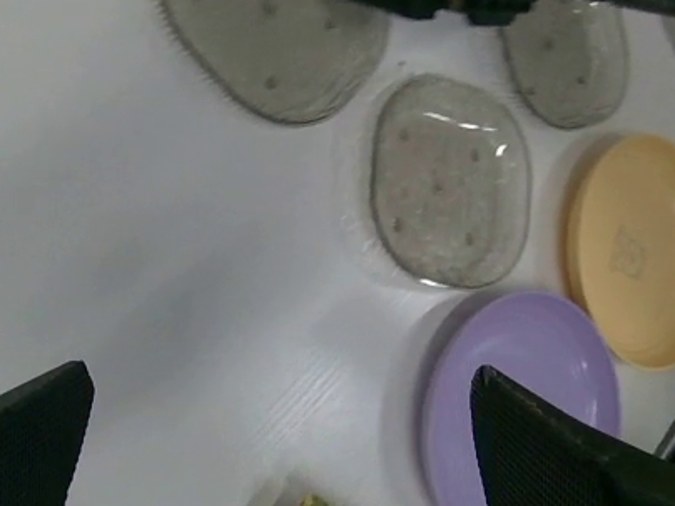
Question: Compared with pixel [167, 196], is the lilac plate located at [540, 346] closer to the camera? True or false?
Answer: False

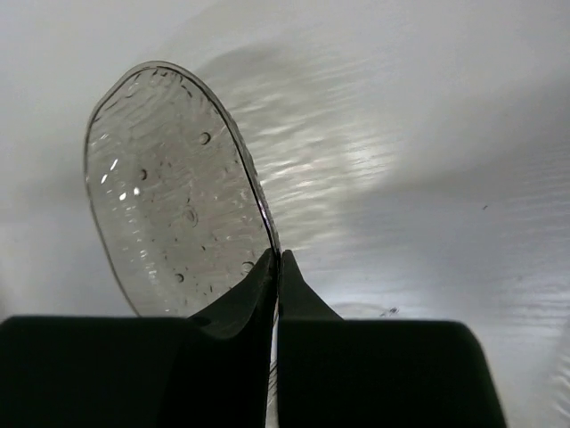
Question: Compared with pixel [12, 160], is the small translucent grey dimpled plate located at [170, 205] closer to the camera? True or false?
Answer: True

